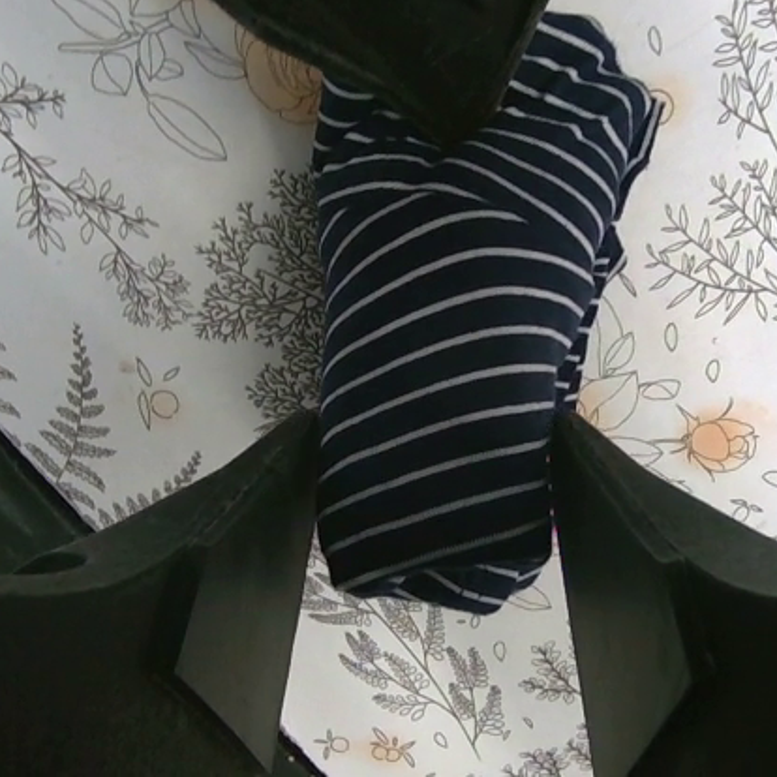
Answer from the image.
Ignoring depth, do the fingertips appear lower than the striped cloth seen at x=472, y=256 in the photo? Yes
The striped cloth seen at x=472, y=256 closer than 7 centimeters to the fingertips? Yes
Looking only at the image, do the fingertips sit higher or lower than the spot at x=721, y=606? Higher
